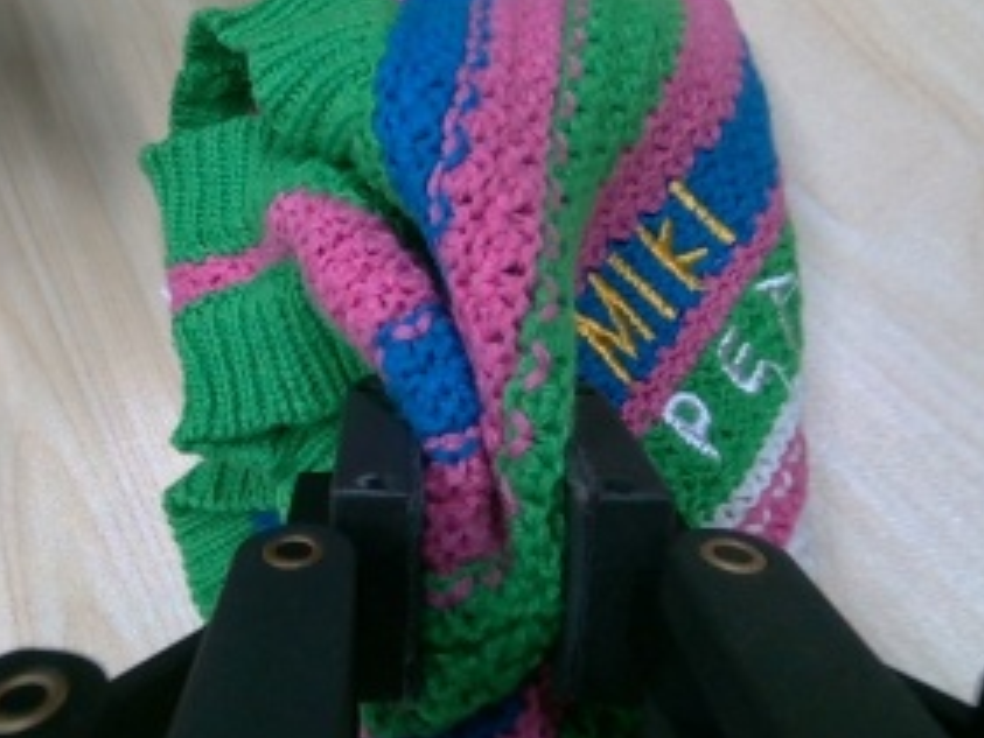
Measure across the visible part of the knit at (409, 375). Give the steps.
True size ≈ 8.9 cm
Edge pixels: (183, 382), (799, 364)
Size in the image = √((799 - 183)² + (382 - 364)²) = 616 px
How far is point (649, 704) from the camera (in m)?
0.07
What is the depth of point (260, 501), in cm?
12.2
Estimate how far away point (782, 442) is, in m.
0.10
